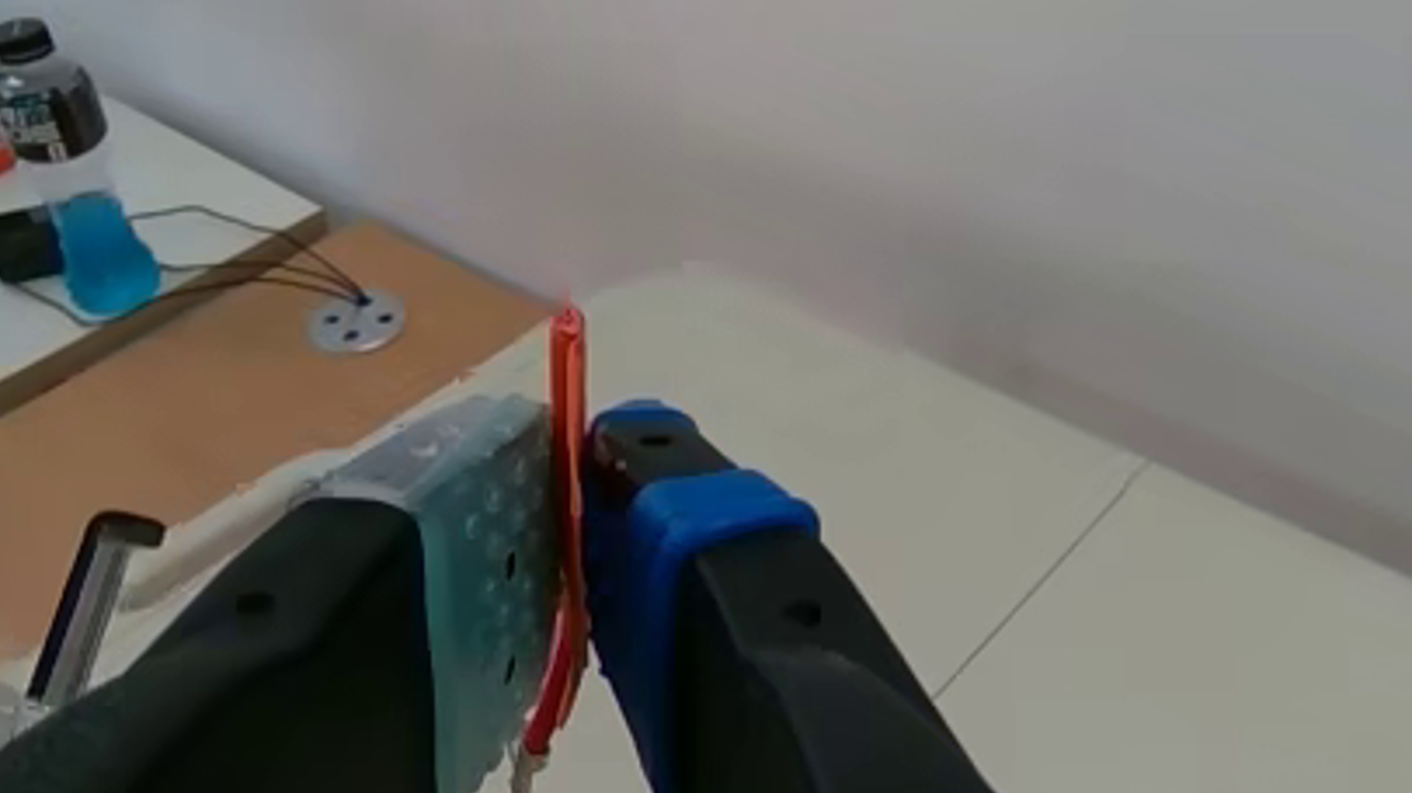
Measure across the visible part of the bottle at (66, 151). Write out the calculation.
True span: about 22.9 cm
Edge pixels: (14, 22), (131, 312)
Span in pixels = sqrt((131 - 14)^2 + (312 - 22)^2) = 313 px
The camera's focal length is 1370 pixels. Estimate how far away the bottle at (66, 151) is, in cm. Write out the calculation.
Depth = focal length * true span / span in pixels = 1370 * 22.9 / 313 = 100.2 cm
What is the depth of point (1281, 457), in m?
0.687
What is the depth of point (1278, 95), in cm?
58.7
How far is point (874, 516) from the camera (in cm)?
55.0
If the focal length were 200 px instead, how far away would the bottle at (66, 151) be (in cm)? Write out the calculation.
Depth = focal length * true span / span in pixels = 200 * 22.9 / 313 = 14.6 cm
